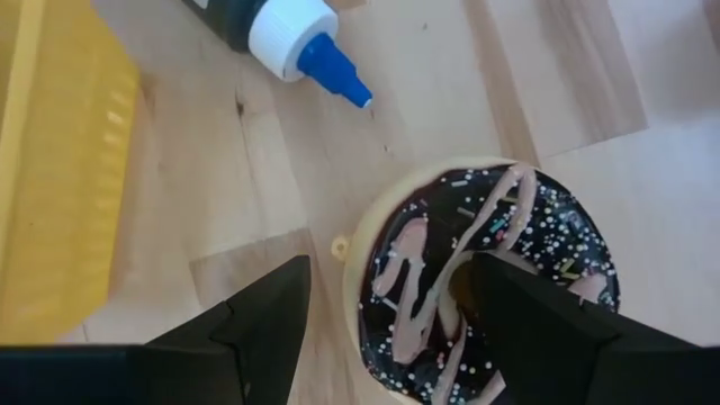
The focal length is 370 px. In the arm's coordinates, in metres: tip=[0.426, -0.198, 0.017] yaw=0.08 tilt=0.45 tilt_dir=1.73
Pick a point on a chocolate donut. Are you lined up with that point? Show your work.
Chocolate donut: pixel (448, 208)
Where the gripper would land: (396, 269)
Gap right in the picture ≈ 0.014 m
Gap up in the picture ≈ 0.018 m
Picture right, in the arm's axes = (cos(yaw), sin(yaw)) = (cos(0.08), sin(0.08)) = (0.997, 0.080)
Picture up, in the arm's axes = (-sin(yaw), cos(yaw)) = (-0.080, 0.997)
Move = gap right × picture right + gap up × picture up = 0.014 × (0.997, 0.080) + 0.018 × (-0.080, 0.997) = (0.013, 0.019) m
Target = tip + move = (0.426, -0.198) + (0.013, 0.019) = (0.439, -0.179) m
Length of the move = √(0.013² + 0.019²) = 0.023 m
Lined up (within 0.02 m)? 0.023 ≥ 0.02, so no
